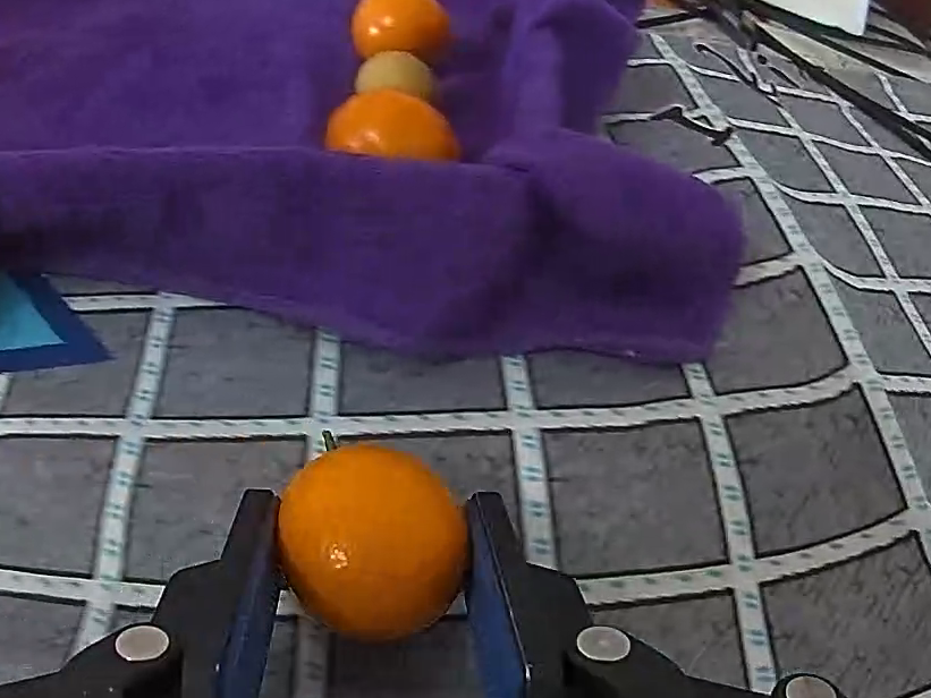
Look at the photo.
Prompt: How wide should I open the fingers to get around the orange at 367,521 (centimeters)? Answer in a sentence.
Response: To grasp the orange at 367,521, the gripper must open about 2.8 centimetres.

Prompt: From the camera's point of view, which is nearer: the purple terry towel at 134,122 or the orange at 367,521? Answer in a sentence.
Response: The nearer to the camera, of the purple terry towel at 134,122 and the orange at 367,521, is the orange.

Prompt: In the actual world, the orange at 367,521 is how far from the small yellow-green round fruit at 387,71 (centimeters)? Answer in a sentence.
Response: The vector from the orange at 367,521 to the small yellow-green round fruit at 387,71 has a length of 15.0 centimetres.

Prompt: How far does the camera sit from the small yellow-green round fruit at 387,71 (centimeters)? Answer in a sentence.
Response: The small yellow-green round fruit at 387,71 has a depth from the camera of 20.5 centimetres.

